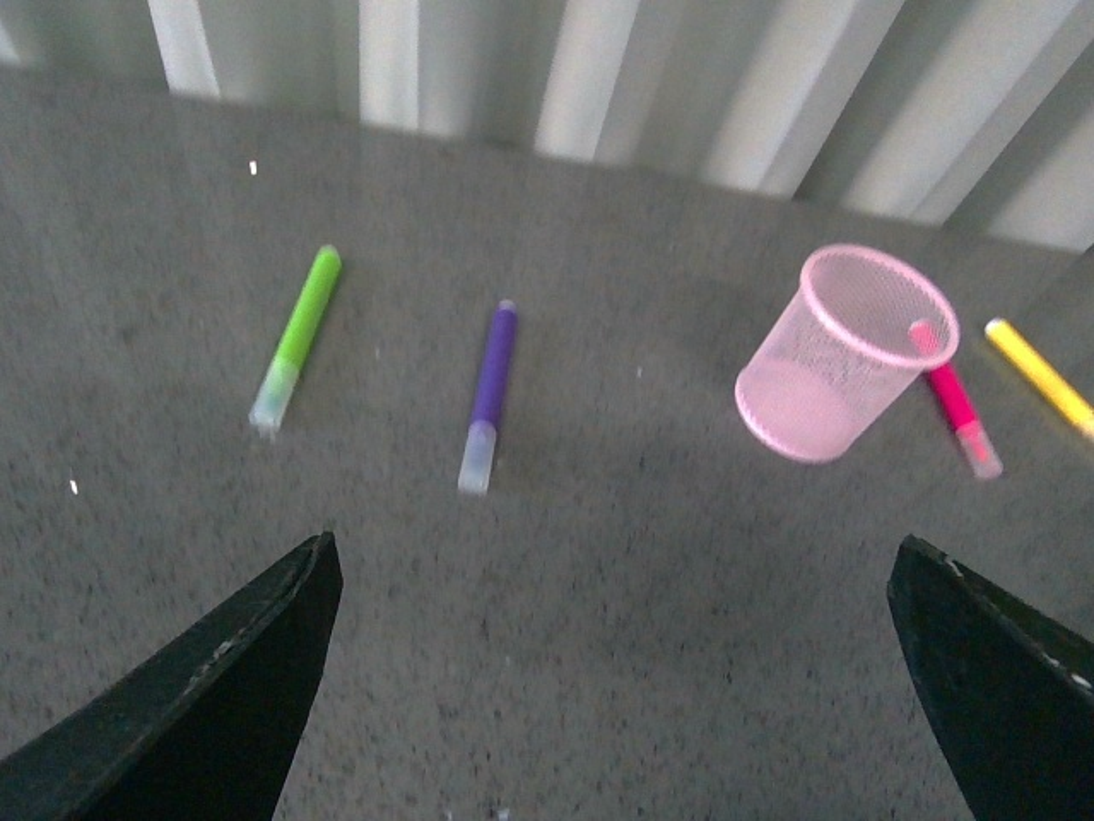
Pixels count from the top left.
The cup width? Roughly is fine.
Answer: Just about 77 mm.
depth of the cup
Roughly is fine.
Answer: It's about 348 mm away.
Along its longest axis, how long is the cup? Roughly is fine.
Answer: I'd put the cup at 129 mm.
What is the Euclidean distance between the cup seen at (841, 354) and the pink pen seen at (951, 394)? Roughly is fine.
Answer: Somewhere around 181 mm.
